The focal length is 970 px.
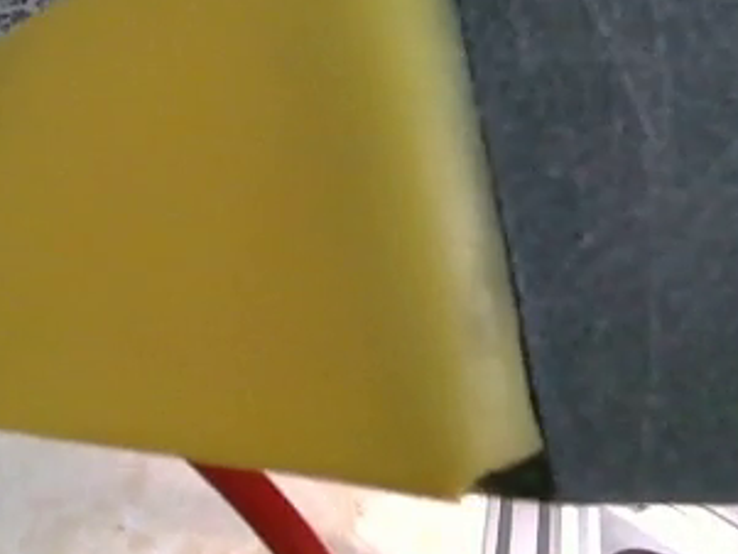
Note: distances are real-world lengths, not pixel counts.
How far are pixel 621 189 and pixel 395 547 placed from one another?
0.528 metres

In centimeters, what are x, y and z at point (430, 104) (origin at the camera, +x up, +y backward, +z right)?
(0.8, -4.6, 0.3)

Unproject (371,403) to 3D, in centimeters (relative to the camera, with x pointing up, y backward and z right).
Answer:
(-0.6, -4.8, 0.0)

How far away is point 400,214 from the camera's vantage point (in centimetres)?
4.6

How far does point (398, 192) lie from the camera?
4.6 centimetres

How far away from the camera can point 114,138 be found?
48 mm

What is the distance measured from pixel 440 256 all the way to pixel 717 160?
0.017 meters

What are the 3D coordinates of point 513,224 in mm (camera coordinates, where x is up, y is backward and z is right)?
(3, -48, 7)

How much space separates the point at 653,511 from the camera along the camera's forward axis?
0.712m

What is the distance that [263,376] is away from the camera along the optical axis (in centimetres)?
4.9

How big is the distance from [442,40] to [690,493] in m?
0.029

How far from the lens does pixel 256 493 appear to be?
68 millimetres

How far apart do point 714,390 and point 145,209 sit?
0.033 meters

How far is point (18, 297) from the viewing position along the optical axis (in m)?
0.051

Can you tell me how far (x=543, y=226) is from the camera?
49 mm

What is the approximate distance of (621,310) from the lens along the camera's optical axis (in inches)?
2.02
